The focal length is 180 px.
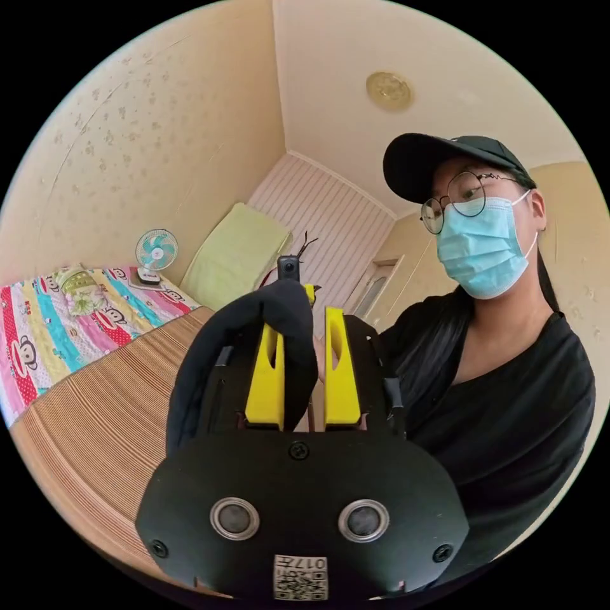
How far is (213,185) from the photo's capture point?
1408 mm

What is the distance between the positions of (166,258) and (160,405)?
3.721ft

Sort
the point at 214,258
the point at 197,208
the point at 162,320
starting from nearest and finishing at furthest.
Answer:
the point at 162,320 → the point at 197,208 → the point at 214,258

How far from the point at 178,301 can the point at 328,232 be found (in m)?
2.096

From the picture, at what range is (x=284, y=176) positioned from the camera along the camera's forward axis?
217.3 cm

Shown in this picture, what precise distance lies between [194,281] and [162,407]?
6.260ft

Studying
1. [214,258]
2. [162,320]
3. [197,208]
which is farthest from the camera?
[214,258]

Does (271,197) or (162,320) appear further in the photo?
(271,197)

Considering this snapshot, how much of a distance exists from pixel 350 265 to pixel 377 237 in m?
0.613

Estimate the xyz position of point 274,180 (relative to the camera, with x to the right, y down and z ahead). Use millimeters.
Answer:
(-496, -1911, 2185)

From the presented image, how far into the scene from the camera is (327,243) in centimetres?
247.5

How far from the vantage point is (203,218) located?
5.303 ft

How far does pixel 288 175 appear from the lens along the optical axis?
2.171 meters

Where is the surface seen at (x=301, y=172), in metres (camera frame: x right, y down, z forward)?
(-0.097, -2.036, 2.161)

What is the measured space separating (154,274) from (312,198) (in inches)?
86.45

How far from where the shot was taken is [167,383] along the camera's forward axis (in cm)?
62.3

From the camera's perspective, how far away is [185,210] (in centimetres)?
130.4

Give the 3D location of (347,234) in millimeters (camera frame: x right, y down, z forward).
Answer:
(571, -1130, 2439)

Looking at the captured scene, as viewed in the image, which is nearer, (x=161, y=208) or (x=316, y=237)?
(x=161, y=208)

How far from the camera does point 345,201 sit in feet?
7.556

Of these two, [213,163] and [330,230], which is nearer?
[213,163]

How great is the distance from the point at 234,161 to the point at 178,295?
4.821 feet

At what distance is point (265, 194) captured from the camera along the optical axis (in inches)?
88.10
